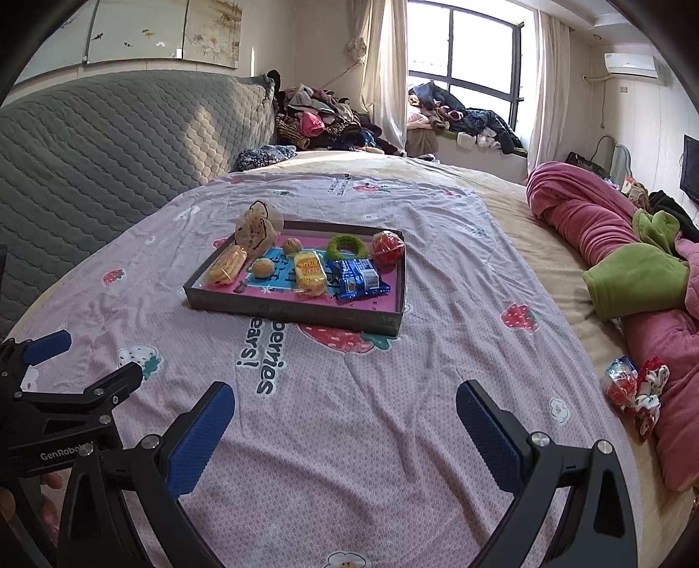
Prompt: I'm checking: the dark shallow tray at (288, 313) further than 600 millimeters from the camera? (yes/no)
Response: No

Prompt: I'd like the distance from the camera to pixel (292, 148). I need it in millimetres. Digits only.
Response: 1364

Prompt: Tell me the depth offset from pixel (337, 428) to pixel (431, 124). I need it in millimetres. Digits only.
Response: 1899

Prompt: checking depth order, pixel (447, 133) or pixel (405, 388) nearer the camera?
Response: pixel (405, 388)

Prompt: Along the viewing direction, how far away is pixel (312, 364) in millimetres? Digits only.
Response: 272

